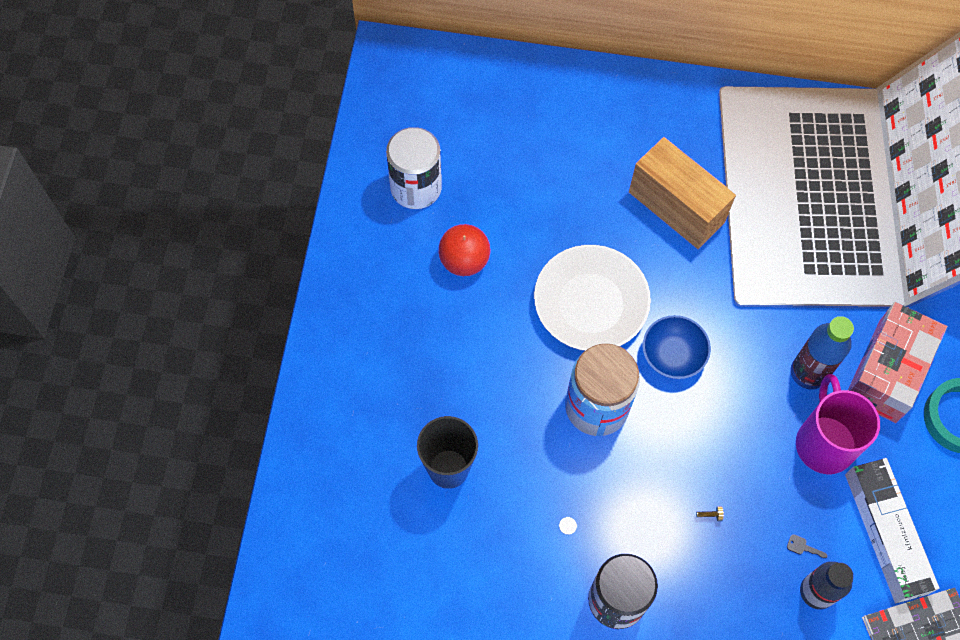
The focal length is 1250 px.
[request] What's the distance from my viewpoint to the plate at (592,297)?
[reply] Roughly 1.75 m.
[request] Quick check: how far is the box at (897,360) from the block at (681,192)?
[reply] Looks like 0.36 m.
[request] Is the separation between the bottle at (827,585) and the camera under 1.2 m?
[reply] nope
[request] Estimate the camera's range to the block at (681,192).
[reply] The block at (681,192) sits about 1.72 m away.
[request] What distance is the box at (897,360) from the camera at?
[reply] Around 1.65 m.
